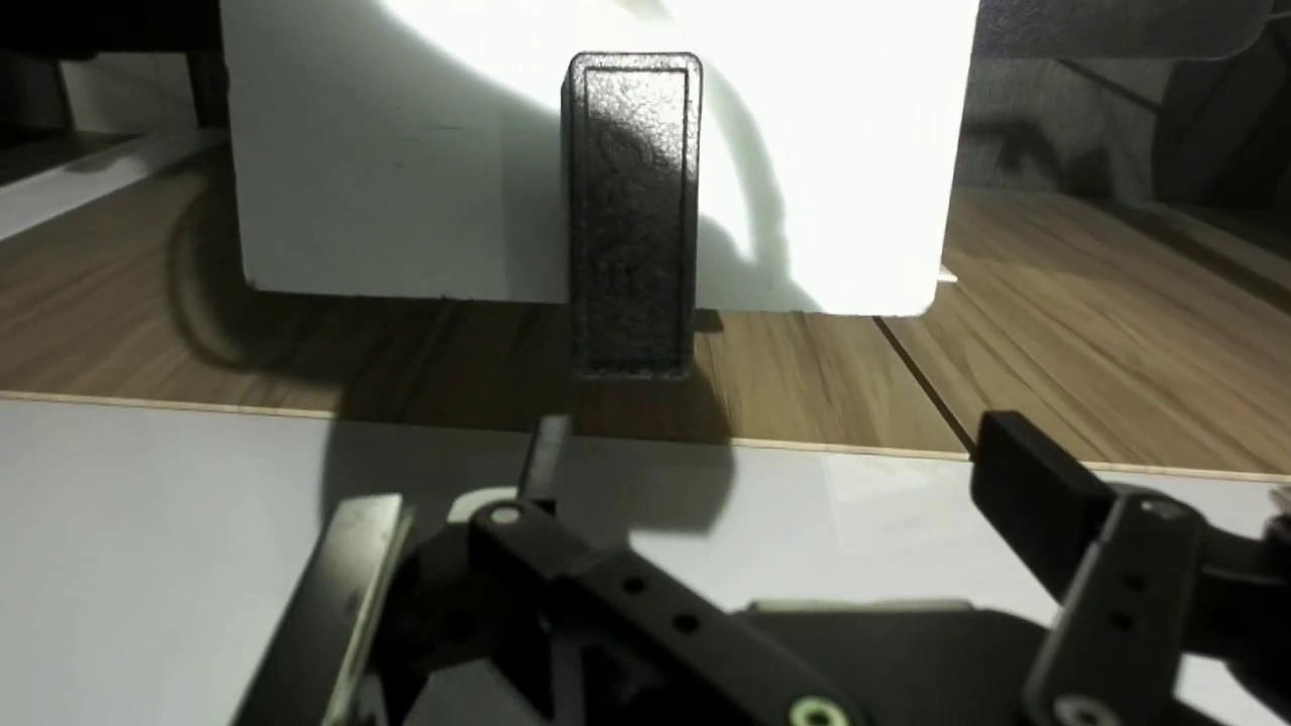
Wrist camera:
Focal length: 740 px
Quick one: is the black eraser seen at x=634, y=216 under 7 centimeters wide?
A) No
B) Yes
B
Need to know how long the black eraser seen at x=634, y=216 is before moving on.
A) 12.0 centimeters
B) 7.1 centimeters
A
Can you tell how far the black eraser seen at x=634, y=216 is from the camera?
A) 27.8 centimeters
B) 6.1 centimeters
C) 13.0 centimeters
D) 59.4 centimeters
A
